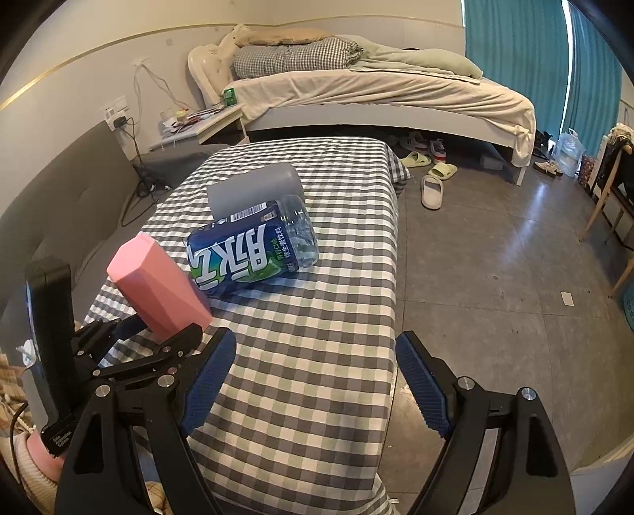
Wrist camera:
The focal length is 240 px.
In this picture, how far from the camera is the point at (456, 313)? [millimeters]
703
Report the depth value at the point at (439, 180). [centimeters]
112.0
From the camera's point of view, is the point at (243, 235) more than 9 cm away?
Yep.
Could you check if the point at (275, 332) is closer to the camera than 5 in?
Nope.
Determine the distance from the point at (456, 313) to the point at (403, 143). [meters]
1.207
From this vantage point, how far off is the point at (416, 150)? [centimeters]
136.7
